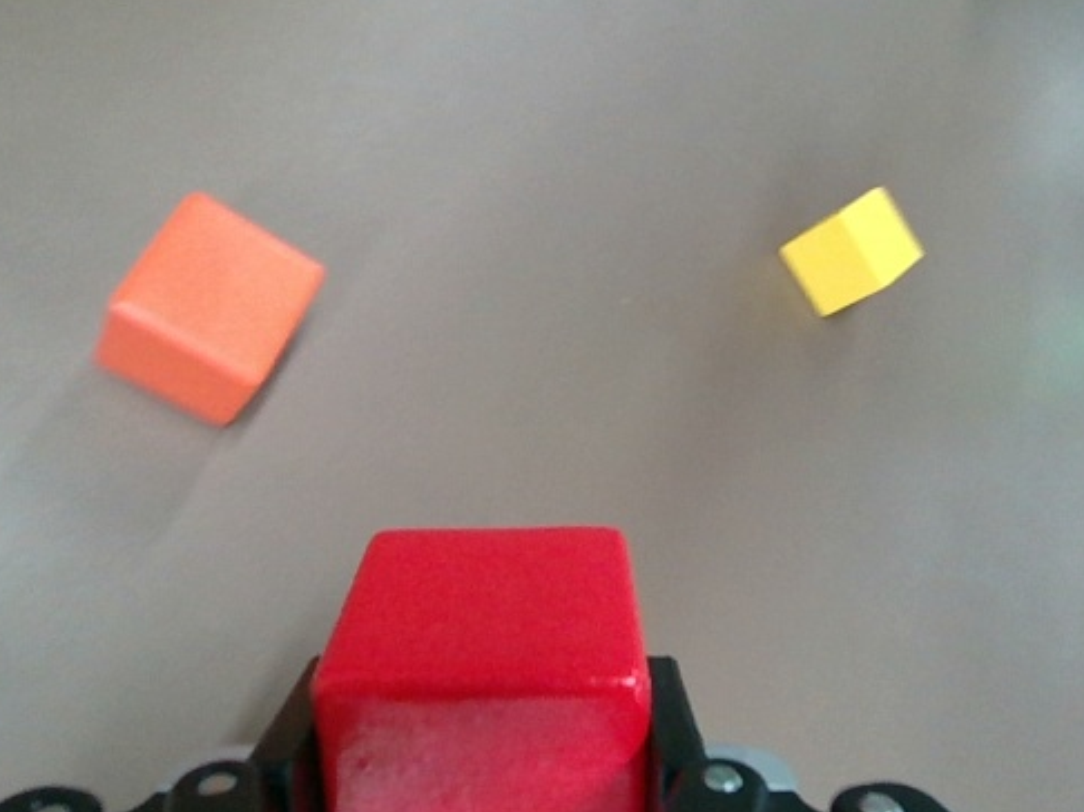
Q1. Suppose a cable pulls the block at pixel (x=480, y=679) and the yellow cube at pixel (x=862, y=248) toward the lens at the same speed. Does the block at pixel (x=480, y=679) arrive first?
1: no 2: yes
A1. 2

Q2. If I poke the yellow cube at pixel (x=862, y=248) on its left side, will it slide toward the centre of the photo?
1: no 2: yes
A2. 1

Q3. If the rule is 'grab the block at pixel (x=480, y=679) unless it is closer to the camera than the yellow cube at pixel (x=862, y=248)', should the block at pixel (x=480, y=679) be grabbed?
1: yes 2: no
A3. 2

Q4. Which side edge, left or right, would the yellow cube at pixel (x=862, y=248) leave the frame through if it took the shortest horizontal path out?
1: right 2: left
A4. 1

